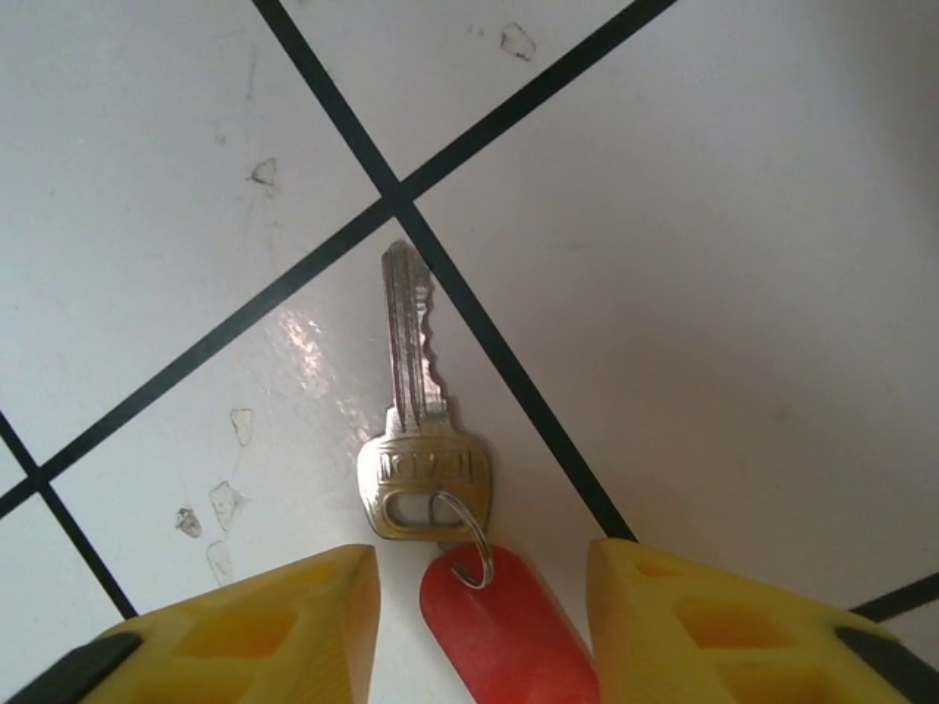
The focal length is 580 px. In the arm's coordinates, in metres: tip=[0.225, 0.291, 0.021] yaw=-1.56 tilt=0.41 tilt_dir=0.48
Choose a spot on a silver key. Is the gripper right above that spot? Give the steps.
Silver key: pixel (415, 424)
Where the gripper would land: (492, 545)
Error right in the image ≈ -0.014 m
Error up in the image ≈ 0.022 m
Image right, in the arm's axes = (cos(yaw), sin(yaw)) = (cos(-1.56), sin(-1.56)) = (0.011, -1.000)
Image up, in the arm's axes = (-sin(yaw), cos(yaw)) = (1.000, 0.011)
Move = error right × image right + error up × image up = -0.014 × (0.011, -1.000) + 0.022 × (1.000, 0.011) = (0.022, 0.014) m
Target = tip + move = (0.225, 0.291) + (0.022, 0.014) = (0.247, 0.305) m
Length of the move = √(0.022² + 0.014²) = 0.026 m
Lined up (within 0.02 m)? 0.026 ≥ 0.02, so no
